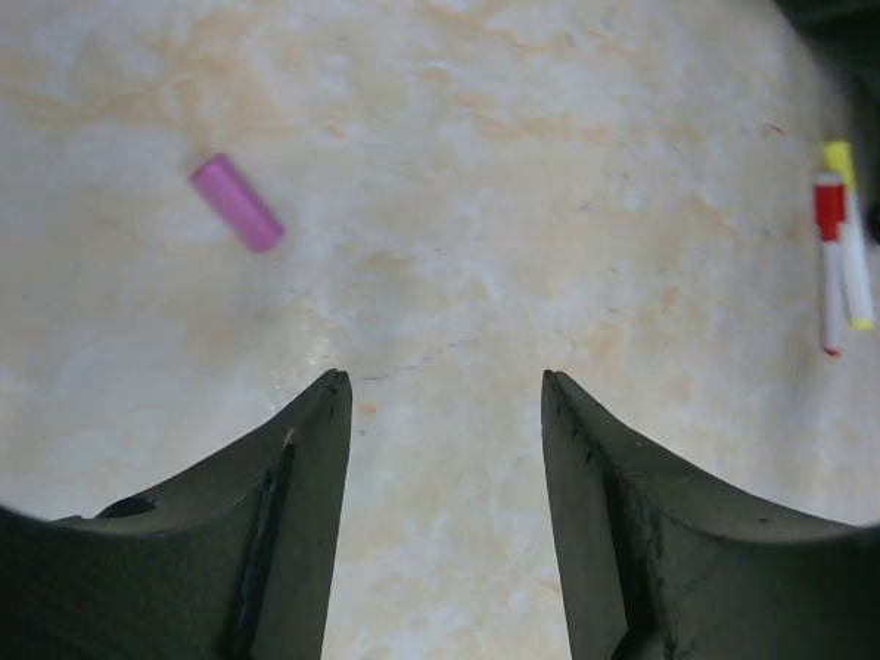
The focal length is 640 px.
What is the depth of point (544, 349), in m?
0.27
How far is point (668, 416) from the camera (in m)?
0.32
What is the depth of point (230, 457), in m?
0.09
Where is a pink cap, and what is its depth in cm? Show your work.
Position in the image: (215, 180)
Edges: (203, 164), (272, 246)
Span in pixels = sqrt((272 - 203)**2 + (246 - 164)**2) = 107 px
Real span ~ 3.1 cm
Depth = focal length * real span / span in pixels = 640 * 3.1 / 107 = 18.5 cm
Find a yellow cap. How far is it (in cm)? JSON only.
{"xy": [836, 152], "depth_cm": 36.4}
